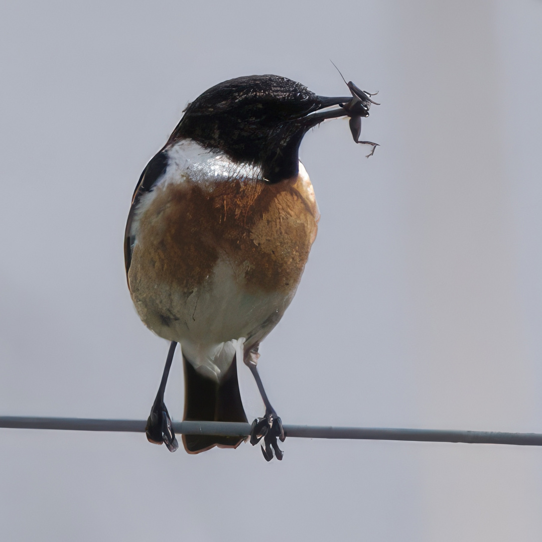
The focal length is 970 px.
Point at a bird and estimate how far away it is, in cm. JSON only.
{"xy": [227, 243], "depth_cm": 27.6}
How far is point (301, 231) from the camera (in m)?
0.29
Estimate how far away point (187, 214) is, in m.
0.28
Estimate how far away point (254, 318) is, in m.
0.29
